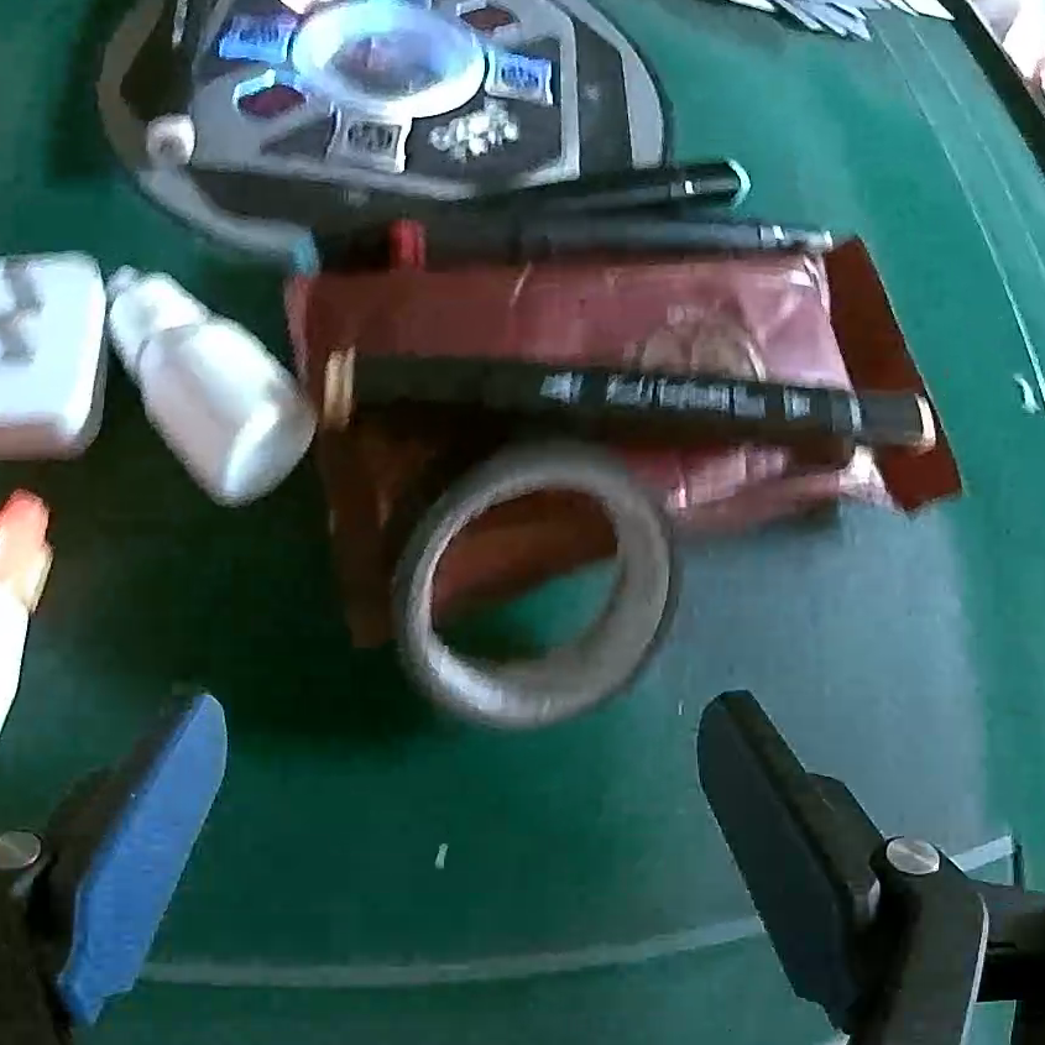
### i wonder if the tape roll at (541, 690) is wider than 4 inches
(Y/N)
N

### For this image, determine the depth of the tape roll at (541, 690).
5.9 inches

